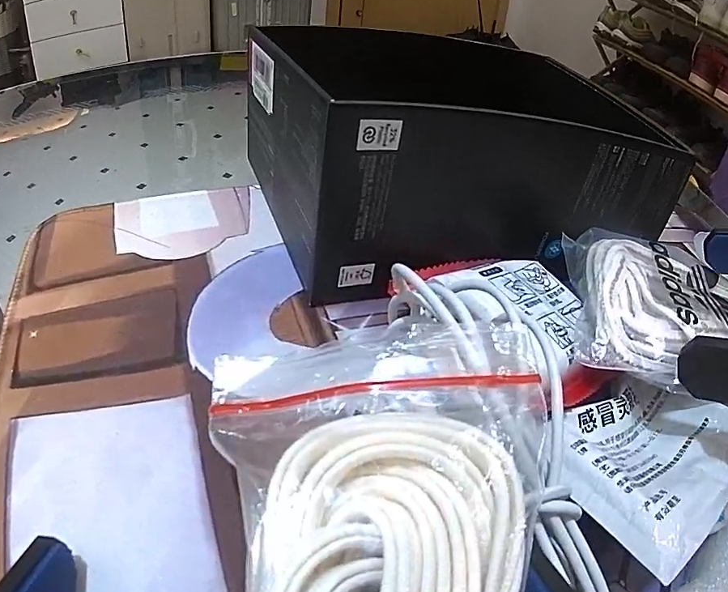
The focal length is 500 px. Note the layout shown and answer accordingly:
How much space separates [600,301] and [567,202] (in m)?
0.052

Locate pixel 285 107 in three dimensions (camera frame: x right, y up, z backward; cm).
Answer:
(-2.5, 6.7, -16.5)

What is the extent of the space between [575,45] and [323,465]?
235.7cm

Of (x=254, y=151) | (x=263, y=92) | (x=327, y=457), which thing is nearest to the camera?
(x=327, y=457)

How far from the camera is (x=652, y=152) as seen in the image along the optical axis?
0.583 ft

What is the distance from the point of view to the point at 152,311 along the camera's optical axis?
16.0cm

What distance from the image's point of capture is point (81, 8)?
1.296m

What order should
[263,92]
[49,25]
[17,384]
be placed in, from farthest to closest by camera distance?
[49,25] → [263,92] → [17,384]

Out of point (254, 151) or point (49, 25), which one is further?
point (49, 25)

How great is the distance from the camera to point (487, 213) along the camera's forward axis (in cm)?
17.1

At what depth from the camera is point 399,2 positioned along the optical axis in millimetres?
2095

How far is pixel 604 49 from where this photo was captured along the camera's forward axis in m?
1.601

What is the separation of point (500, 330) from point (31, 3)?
186.7cm

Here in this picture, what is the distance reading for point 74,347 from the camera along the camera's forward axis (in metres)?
0.143

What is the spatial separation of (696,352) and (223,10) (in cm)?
179.5

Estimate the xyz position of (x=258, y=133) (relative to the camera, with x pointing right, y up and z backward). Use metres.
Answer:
(-0.044, 0.074, -0.212)

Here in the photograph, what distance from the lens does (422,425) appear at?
99mm

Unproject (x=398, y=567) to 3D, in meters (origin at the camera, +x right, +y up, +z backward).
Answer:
(0.008, -0.048, -0.081)

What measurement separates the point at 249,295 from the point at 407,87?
5.98 inches

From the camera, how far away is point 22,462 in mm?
109

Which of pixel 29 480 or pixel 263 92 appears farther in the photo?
pixel 263 92

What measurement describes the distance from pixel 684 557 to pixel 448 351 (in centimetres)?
8.0
